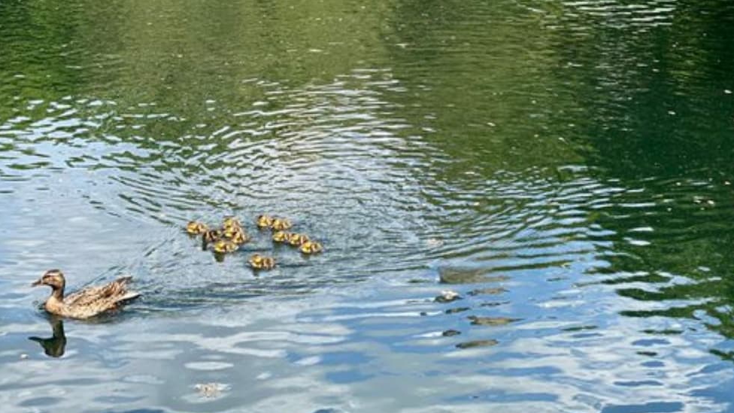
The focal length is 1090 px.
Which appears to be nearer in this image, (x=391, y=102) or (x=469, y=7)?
(x=391, y=102)

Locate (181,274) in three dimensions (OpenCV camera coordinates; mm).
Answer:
(-2718, 993, 15948)

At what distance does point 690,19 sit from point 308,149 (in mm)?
17276

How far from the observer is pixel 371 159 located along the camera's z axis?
20.9 m

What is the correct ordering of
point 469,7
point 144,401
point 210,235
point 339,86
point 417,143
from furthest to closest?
1. point 469,7
2. point 339,86
3. point 417,143
4. point 210,235
5. point 144,401

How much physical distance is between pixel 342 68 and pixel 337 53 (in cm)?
201

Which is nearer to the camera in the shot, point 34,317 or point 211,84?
point 34,317

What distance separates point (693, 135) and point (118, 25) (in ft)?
64.1

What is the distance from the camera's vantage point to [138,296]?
15.1 m

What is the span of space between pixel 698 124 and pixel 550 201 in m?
6.18

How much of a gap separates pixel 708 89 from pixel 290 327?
15318 mm

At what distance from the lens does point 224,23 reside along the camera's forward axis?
1383 inches

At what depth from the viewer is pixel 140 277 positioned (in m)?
15.7

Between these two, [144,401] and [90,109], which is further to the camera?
[90,109]

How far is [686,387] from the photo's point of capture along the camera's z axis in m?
12.8

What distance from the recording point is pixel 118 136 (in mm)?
22927

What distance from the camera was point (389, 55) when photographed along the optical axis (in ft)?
100

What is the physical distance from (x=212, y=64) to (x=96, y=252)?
1343 centimetres

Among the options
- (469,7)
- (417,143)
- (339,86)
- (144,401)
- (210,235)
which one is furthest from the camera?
(469,7)

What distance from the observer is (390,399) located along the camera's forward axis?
12.6 meters

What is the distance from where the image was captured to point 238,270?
52.6 ft

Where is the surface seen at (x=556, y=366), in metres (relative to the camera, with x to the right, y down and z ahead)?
(2.33, 1.97, 13.29)

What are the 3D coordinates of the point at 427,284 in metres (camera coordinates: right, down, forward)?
(0.86, 1.11, 15.40)
